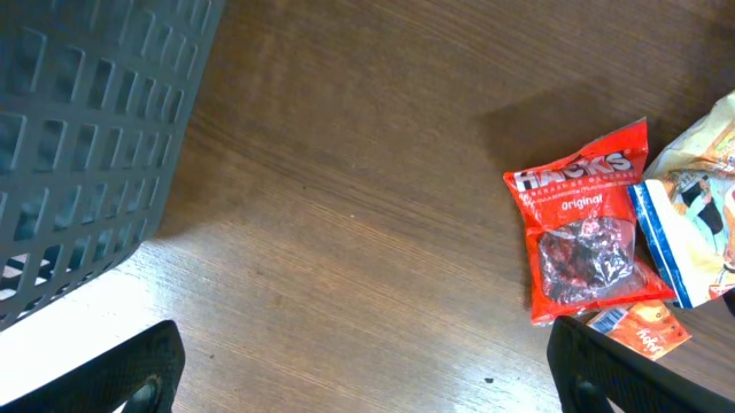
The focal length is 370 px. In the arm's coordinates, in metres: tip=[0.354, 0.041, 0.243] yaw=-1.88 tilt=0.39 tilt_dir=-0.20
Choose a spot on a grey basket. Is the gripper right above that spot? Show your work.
Grey basket: pixel (79, 137)
Spot straight below the gripper: (380, 224)
Error right in the picture ~ -0.165 m
Error up in the picture ~ 0.064 m
Picture right, in the arm's axes = (cos(yaw), sin(yaw)) = (cos(-1.88), sin(-1.88)) = (-0.304, -0.953)
Picture up, in the arm's axes = (-sin(yaw), cos(yaw)) = (0.953, -0.304)
Move = error right * picture right + error up * picture up = -0.165 * (-0.304, -0.953) + 0.064 * (0.953, -0.304) = (0.111, 0.138) m
Target = tip + move = (0.354, 0.041) + (0.111, 0.138) = (0.465, 0.179) m
Distance to move = sqrt(0.111**2 + 0.138**2) = 0.177 m
Lined up (within 0.02 m)? 0.177 >= 0.02, so no
